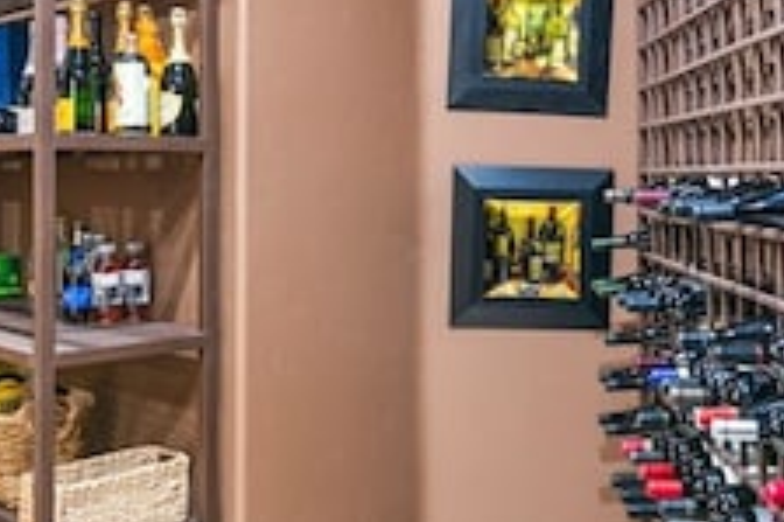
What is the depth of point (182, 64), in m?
1.896
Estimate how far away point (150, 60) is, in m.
1.918
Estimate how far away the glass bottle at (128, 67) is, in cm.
186.5
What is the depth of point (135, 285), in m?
1.960
